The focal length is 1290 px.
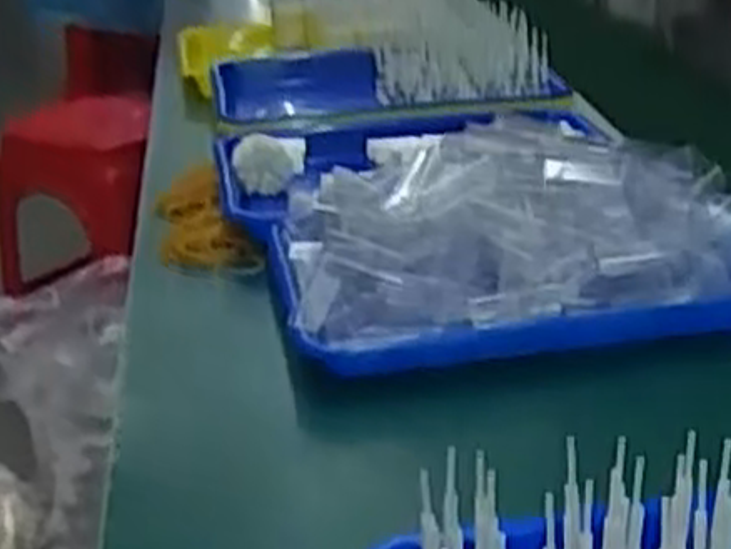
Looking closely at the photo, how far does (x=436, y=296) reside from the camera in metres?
0.811

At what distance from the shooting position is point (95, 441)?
1770 mm

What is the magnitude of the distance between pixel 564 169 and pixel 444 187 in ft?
0.284

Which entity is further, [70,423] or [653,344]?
[70,423]

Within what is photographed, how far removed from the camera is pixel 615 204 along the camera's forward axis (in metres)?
0.871

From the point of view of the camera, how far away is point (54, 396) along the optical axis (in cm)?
182.9

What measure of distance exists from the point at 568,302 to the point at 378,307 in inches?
4.72

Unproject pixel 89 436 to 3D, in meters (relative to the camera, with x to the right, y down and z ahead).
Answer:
(-0.367, 0.219, 1.784)

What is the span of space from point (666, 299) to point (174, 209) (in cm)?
49.1

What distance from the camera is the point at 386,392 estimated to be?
2.585 ft

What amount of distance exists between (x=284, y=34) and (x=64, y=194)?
3.120 ft

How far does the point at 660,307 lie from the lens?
0.797 m

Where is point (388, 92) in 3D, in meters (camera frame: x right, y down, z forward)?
(0.025, -0.180, 1.323)

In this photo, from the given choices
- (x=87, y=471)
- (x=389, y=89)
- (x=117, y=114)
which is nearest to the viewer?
(x=389, y=89)

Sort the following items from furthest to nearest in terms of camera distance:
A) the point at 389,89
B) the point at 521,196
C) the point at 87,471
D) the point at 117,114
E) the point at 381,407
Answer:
the point at 117,114 > the point at 87,471 > the point at 389,89 > the point at 521,196 > the point at 381,407

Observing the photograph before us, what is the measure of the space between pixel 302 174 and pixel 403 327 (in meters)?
0.409

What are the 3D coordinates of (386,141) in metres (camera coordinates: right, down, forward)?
(0.021, -0.121, 1.208)

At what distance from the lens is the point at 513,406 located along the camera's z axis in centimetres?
76.5

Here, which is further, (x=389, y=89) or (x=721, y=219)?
(x=389, y=89)

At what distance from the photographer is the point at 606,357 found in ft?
2.599

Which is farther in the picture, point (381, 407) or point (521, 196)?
point (521, 196)

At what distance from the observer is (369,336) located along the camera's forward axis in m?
0.795

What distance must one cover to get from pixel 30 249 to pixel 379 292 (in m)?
1.832
